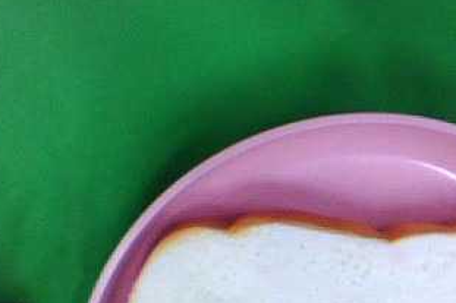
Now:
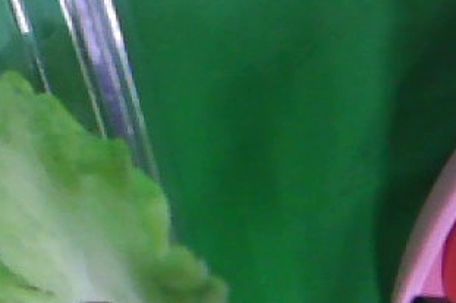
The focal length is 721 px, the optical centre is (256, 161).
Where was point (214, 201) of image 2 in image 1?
out of view
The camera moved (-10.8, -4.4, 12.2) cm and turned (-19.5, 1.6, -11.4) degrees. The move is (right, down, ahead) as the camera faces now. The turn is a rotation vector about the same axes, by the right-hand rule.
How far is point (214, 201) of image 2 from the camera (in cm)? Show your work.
Match in image 1: out of view, so can't triangulate
Depth ≈ 16.7 cm
